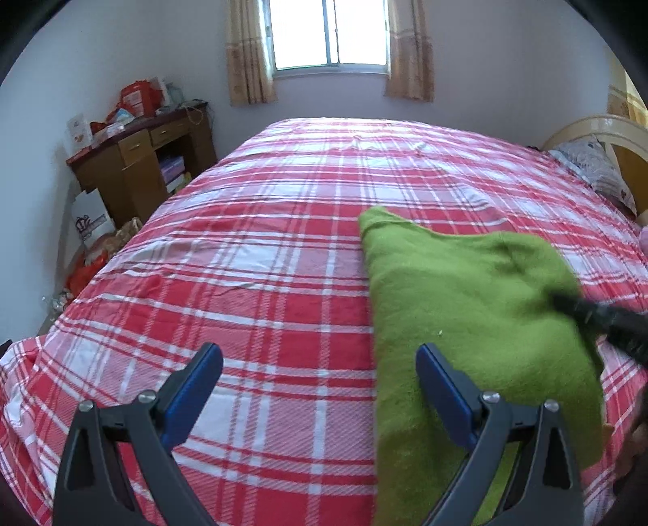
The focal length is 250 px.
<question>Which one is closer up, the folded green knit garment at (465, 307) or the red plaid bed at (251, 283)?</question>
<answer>folded green knit garment</answer>
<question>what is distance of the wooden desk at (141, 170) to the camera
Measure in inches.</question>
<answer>44.8</answer>
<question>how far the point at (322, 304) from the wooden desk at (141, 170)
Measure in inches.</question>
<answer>61.4</answer>
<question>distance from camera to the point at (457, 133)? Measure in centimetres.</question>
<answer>87.7</answer>
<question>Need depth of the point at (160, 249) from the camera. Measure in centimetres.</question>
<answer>27.1</answer>
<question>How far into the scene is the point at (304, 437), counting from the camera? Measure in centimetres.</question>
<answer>13.5</answer>
